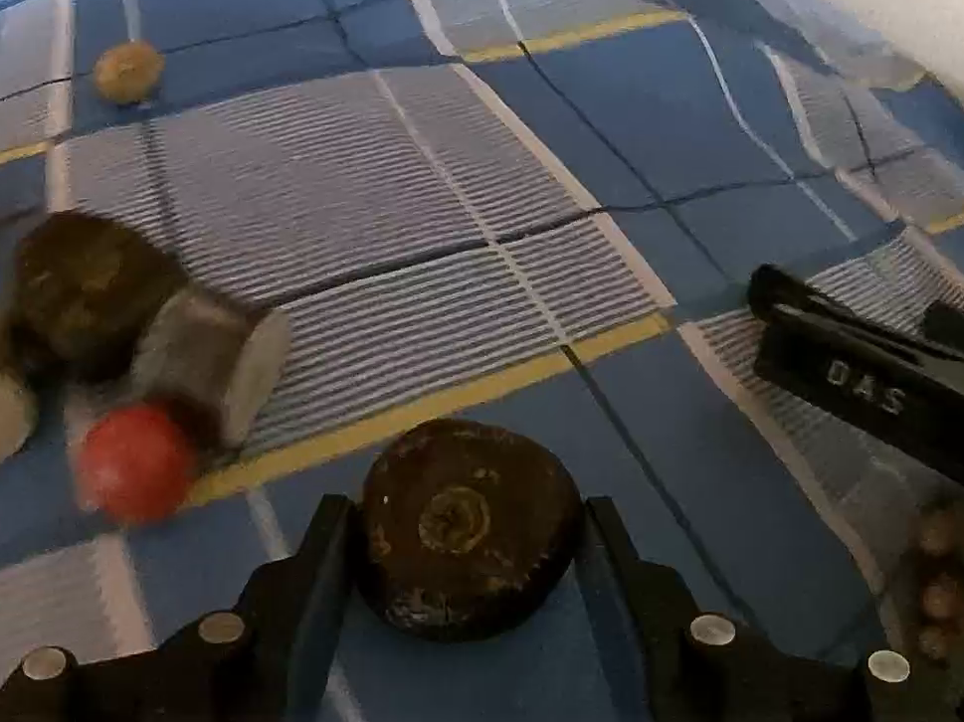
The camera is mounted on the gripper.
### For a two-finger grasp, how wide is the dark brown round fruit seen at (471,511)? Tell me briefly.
That'd be about 4.0 cm.

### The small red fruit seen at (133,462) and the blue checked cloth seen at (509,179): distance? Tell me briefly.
They're about 15.7 cm apart.

